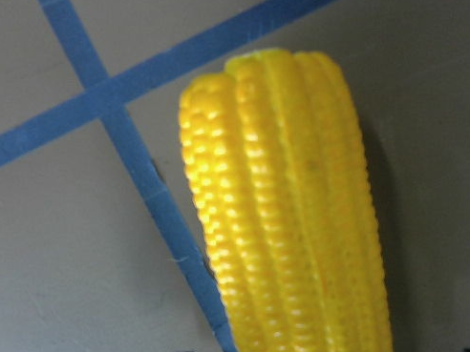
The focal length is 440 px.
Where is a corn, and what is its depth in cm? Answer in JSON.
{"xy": [274, 155], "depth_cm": 10.9}
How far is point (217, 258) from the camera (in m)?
0.12
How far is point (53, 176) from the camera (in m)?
0.16
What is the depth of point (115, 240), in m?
0.16
